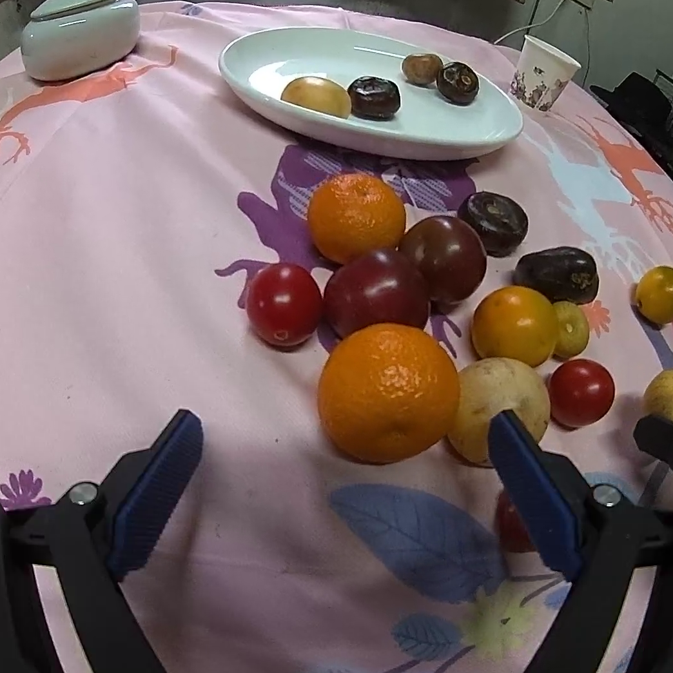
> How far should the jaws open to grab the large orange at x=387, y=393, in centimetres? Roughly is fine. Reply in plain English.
In reality, the large orange at x=387, y=393 is 4 centimetres wide.
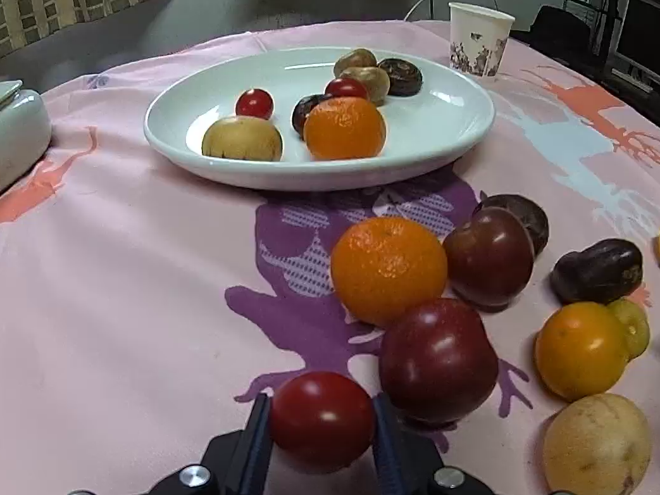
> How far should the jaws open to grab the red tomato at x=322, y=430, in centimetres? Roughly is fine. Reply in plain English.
In reality, the red tomato at x=322, y=430 is 3 centimetres wide.
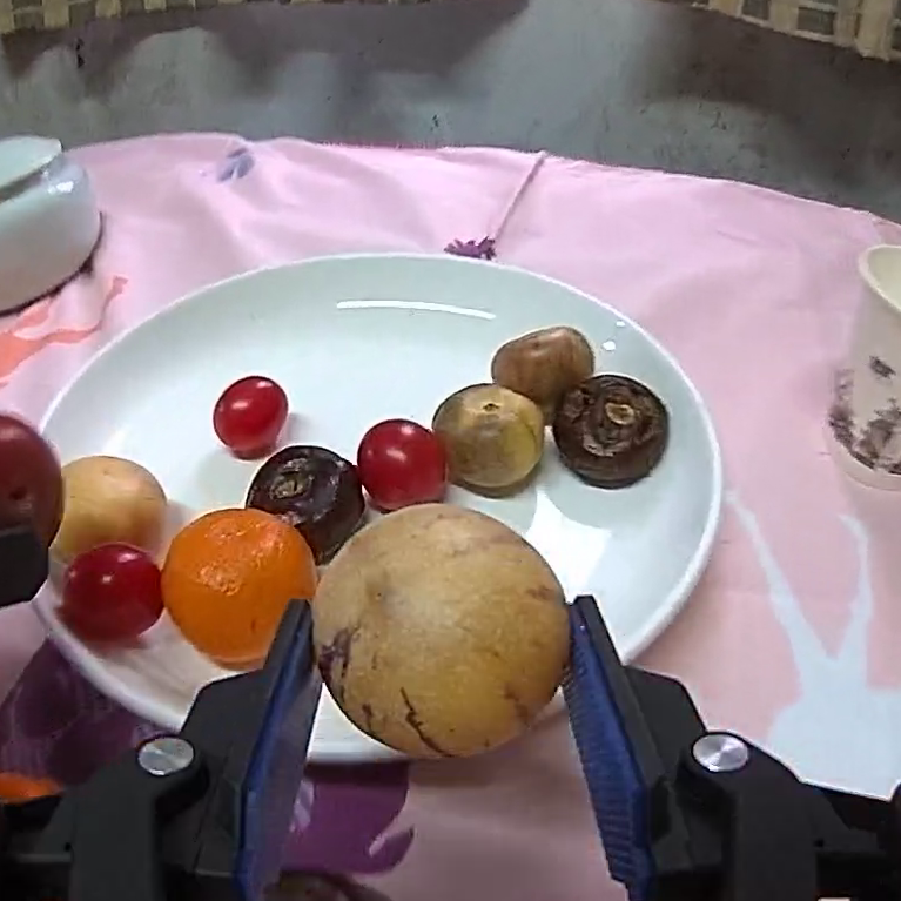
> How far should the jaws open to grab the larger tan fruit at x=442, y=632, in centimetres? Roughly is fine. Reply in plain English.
In reality, the larger tan fruit at x=442, y=632 is 4 centimetres wide.
